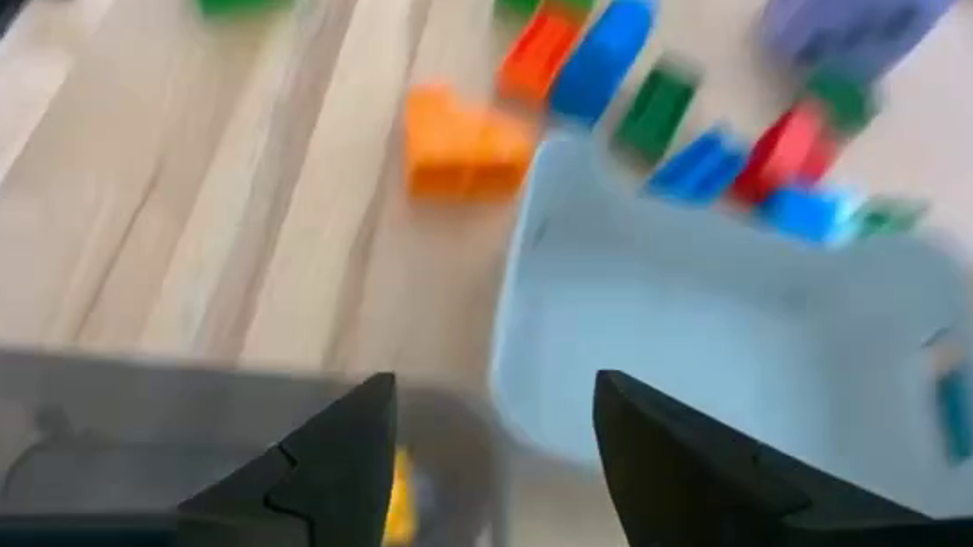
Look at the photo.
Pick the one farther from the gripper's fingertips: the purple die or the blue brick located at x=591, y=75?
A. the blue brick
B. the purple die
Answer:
B
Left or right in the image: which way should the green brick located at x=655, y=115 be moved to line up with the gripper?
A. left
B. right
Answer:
A
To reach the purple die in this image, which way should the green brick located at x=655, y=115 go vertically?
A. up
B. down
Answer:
A
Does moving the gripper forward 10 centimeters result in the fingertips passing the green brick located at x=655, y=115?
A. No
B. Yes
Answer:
A
